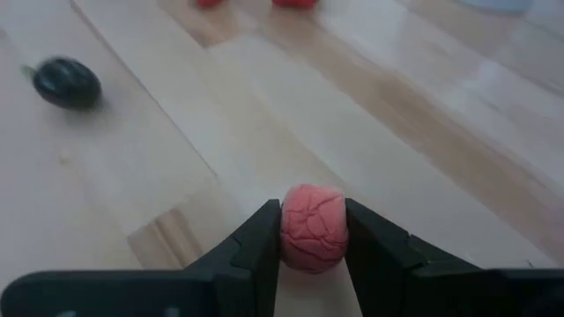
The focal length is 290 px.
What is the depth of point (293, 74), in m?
0.172
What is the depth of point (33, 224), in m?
0.113
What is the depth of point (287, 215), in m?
0.094
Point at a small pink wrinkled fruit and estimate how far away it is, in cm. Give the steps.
Position in the image: (314, 233)
Edges: (314, 185), (314, 273)
Size in pixels = 273 - 185 = 88 px
Actual size ≈ 2.9 cm
Distance = focal length * actual size / size in pixels = 290 * 2.9 / 88 = 9.6 cm
